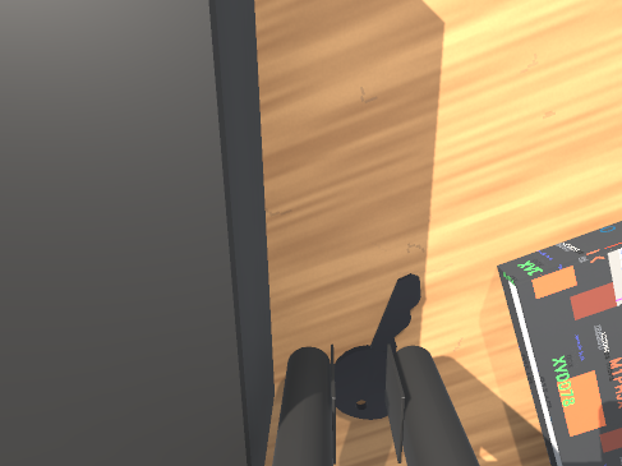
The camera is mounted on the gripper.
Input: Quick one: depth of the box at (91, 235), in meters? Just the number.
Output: 0.077
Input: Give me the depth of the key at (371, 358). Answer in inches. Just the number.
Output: 5.4
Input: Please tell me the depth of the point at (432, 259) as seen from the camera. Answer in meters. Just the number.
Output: 0.130
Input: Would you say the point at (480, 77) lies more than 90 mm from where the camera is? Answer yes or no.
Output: yes
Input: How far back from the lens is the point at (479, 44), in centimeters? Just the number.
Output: 11.3
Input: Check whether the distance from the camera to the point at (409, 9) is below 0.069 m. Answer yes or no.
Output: no
